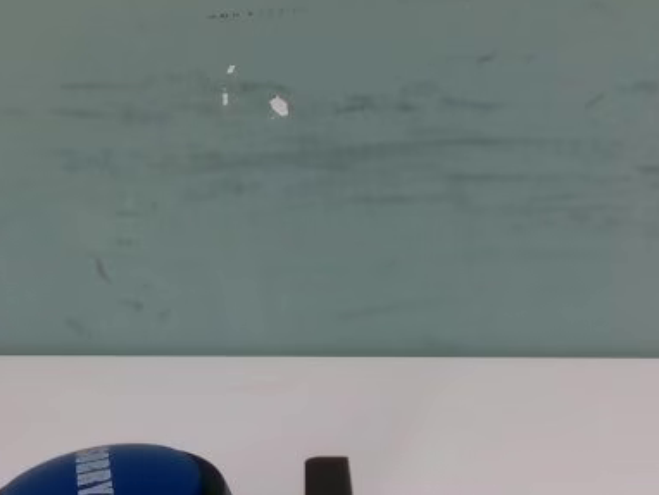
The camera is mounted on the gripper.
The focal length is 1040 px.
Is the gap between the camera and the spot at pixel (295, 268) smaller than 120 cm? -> Yes.
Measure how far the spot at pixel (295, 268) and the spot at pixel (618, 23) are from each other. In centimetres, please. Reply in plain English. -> A straight line from the spot at pixel (295, 268) to the spot at pixel (618, 23) would be 18.0 cm long.
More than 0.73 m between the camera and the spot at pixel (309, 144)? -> No.
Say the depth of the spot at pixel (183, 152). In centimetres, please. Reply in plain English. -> The spot at pixel (183, 152) is at a depth of 50.5 cm.
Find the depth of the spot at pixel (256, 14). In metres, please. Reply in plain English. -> From the lens, the spot at pixel (256, 14) is about 0.477 m away.
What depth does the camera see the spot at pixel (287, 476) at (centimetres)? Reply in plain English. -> The distance between the lens and the spot at pixel (287, 476) is 39.1 cm.
